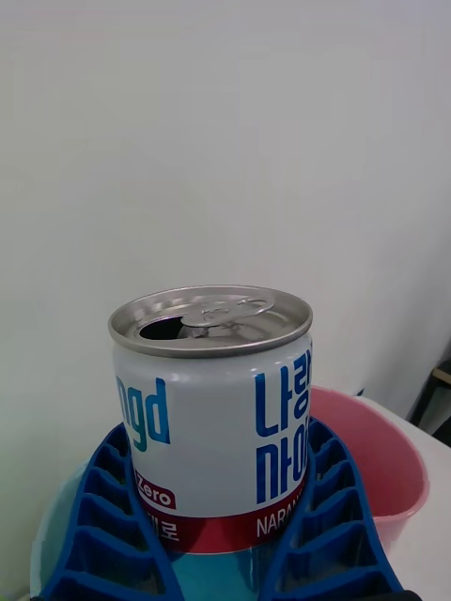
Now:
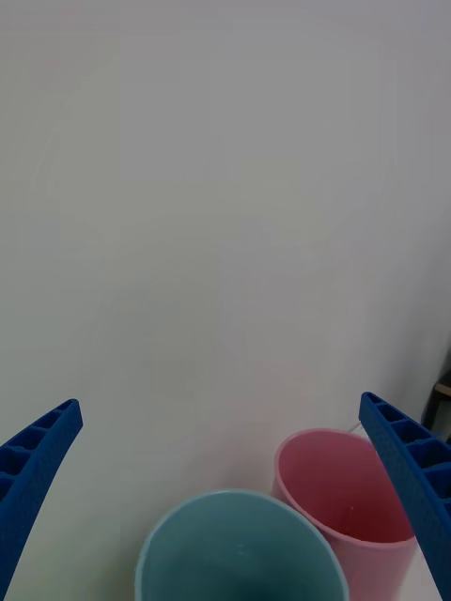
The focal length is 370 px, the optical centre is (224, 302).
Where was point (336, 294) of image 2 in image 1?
[341, 241]
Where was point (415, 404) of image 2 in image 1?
[410, 387]
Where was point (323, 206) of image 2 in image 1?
[338, 124]
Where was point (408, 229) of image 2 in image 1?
[431, 183]
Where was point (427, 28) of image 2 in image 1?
out of view
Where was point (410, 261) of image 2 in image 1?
[427, 222]
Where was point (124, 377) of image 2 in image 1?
[60, 287]
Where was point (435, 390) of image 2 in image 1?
[432, 375]
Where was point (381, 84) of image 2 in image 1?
out of view
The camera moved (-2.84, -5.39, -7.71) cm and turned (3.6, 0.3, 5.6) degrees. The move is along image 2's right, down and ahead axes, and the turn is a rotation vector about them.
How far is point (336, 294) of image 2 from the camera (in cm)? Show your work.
Match in image 1: (341, 241)
Lens distortion: small
Corrected for the turn = (341, 241) rotated by (-3.6, -0.3, -5.6) degrees = (332, 254)
Parallax in y = 254 − 294 = -40 px
Pixels from centre = 254 − 302 = -48 px
Depth = (focal length × move down − pixels from centre × move ahead) / parallax = (370 × (-5.39) − (-48) × (-7.71)) / (-40) = (-1994.3 − 370.08) / (-40) = -2364.38 / (-40) = 59.1 cm
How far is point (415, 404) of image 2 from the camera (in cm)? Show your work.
Match in image 1: (410, 387)
Lens distortion: small
Corrected for the turn = (410, 387) rotated by (-3.6, -0.3, -5.6) degrees = (419, 393)
Parallax in y = 393 − 404 = -11 px
Pixels from centre = 393 − 302 = 91 px
Depth = (focal length × move down − pixels from centre × move ahead) / parallax = (370 × (-5.39) − 91 × (-7.71)) / (-11) = (-1994.3 − (-701.61)) / (-11) = -1292.69 / (-11) = 117.5 cm
